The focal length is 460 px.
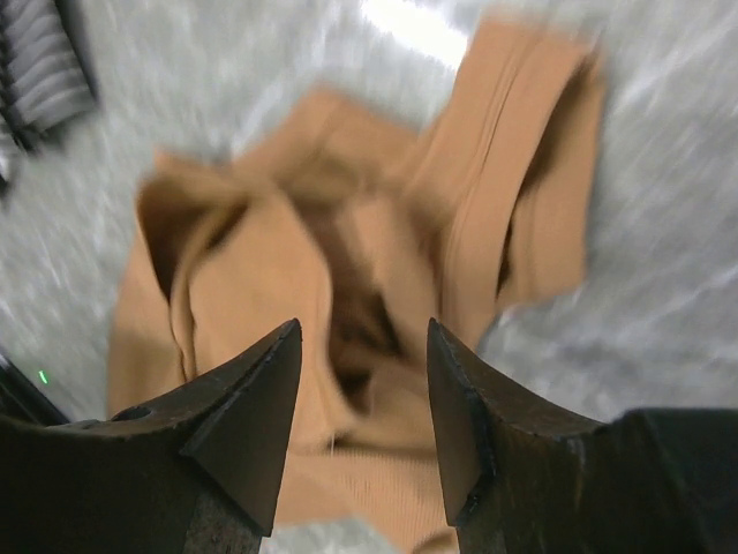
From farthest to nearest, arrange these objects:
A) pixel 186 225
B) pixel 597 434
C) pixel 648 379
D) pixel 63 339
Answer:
1. pixel 63 339
2. pixel 186 225
3. pixel 648 379
4. pixel 597 434

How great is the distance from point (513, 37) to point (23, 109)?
300 mm

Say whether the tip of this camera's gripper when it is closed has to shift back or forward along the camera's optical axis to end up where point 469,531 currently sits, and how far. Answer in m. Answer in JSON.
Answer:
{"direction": "back", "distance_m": 0.070}

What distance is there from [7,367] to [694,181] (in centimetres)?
52.8

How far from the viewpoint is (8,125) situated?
0.290 meters

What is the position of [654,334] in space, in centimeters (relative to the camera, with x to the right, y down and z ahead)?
(11.3, 2.4, 18.4)

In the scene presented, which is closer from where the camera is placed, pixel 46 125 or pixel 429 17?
pixel 429 17

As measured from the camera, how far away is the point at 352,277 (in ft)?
0.639

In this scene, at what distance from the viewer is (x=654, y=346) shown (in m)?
0.186

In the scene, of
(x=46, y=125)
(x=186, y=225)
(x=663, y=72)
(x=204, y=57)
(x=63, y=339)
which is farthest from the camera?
(x=63, y=339)

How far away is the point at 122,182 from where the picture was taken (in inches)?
11.49

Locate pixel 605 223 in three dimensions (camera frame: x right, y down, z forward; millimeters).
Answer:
(92, -21, 183)

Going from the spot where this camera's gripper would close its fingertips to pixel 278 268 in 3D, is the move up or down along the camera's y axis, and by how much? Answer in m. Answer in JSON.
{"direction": "up", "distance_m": 0.021}

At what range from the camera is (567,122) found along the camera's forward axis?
169 millimetres

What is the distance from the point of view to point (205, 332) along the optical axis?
22.8 centimetres

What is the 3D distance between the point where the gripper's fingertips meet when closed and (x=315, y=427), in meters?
0.067

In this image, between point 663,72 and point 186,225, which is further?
point 186,225

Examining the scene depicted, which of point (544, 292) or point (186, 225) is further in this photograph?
point (186, 225)

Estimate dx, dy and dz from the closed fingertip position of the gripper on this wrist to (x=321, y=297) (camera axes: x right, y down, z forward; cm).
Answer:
(-1.8, -0.9, 3.7)

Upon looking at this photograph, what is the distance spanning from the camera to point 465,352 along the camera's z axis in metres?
0.111

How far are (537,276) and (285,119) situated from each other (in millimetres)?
146

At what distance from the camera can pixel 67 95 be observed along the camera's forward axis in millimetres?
278

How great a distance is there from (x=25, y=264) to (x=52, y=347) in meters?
0.071

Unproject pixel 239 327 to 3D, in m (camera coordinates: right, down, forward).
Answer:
(-0.066, 0.025, 0.216)

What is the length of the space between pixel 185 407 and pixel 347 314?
0.401ft

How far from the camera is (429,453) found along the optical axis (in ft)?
0.658

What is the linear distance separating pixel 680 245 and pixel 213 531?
0.602 ft
